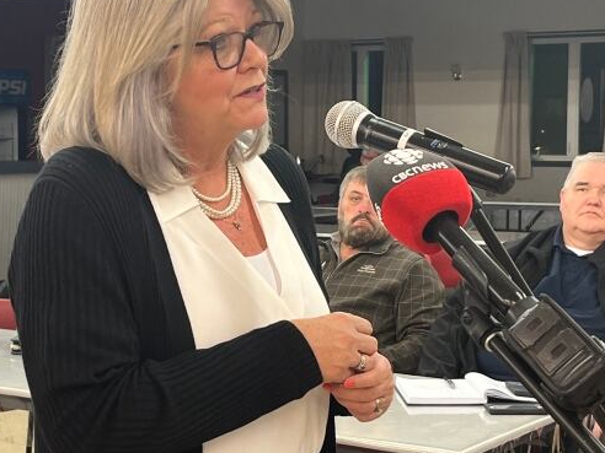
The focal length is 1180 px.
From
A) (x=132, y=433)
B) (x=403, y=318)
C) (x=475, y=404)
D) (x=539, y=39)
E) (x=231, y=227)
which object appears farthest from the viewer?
(x=539, y=39)

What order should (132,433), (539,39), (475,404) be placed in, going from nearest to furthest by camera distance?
(132,433) < (475,404) < (539,39)

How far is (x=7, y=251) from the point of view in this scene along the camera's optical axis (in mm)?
10879

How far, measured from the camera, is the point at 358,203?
4.17 metres

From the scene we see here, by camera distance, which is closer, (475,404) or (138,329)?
(138,329)

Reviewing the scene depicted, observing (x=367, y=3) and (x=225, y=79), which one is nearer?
(x=225, y=79)

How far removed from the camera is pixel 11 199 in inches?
443

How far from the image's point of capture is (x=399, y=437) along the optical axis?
8.91 ft

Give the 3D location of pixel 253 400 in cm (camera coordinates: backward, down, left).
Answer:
(-125, 19, 5)

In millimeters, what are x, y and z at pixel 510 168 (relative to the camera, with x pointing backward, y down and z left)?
(-1357, -66, -238)

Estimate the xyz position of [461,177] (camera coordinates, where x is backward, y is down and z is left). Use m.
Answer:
(-1.16, -0.05, -0.16)

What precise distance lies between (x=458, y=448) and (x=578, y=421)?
1.69 m

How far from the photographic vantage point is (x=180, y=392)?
1.22 m

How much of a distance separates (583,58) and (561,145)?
1.05 m

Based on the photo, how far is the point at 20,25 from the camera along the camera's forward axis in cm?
1304

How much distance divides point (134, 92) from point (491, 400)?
1.96m

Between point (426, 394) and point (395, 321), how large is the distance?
0.96 m

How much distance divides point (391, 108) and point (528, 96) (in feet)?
5.63

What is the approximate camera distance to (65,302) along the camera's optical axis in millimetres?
1226

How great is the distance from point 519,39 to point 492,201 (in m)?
2.72

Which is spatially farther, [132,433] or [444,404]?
[444,404]

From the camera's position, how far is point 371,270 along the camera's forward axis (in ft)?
13.3

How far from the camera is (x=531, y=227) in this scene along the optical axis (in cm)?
1211
